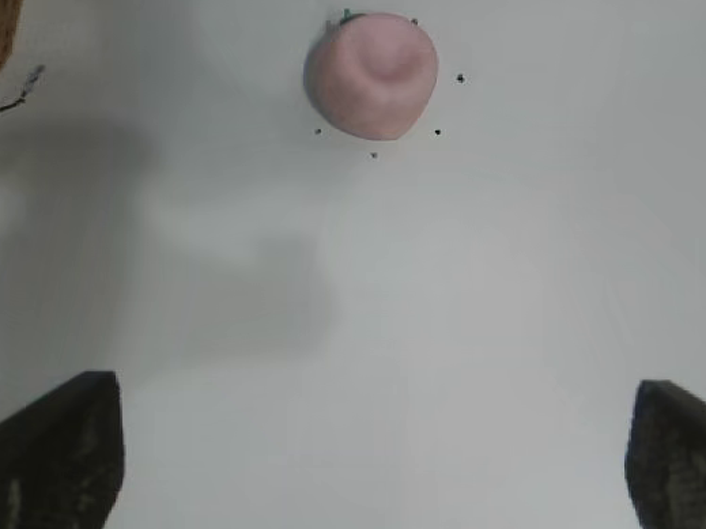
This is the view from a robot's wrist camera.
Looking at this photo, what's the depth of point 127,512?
32.3 centimeters

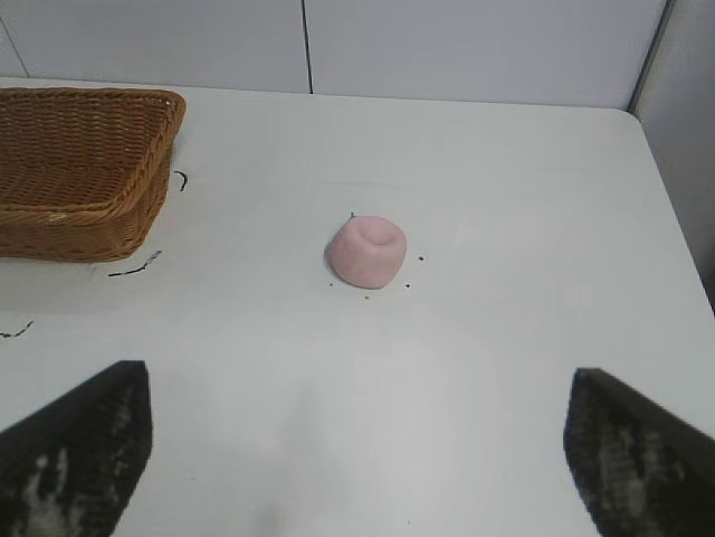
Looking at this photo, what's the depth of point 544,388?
41.3 centimeters

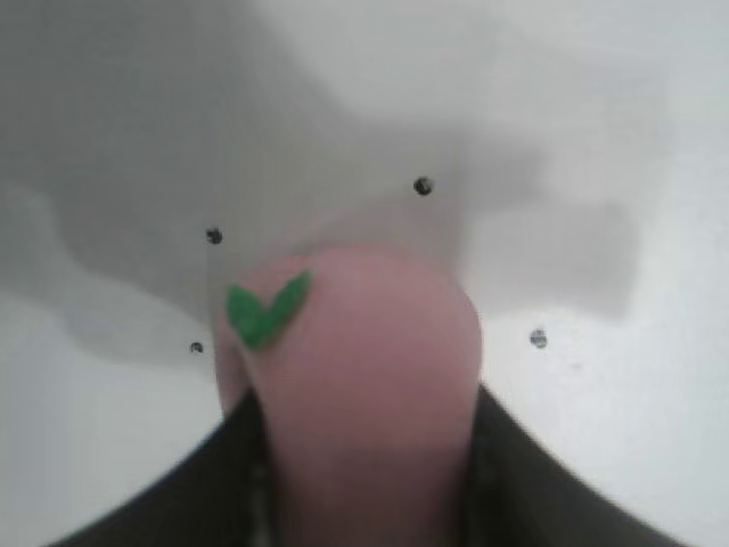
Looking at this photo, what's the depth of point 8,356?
17.2 centimeters

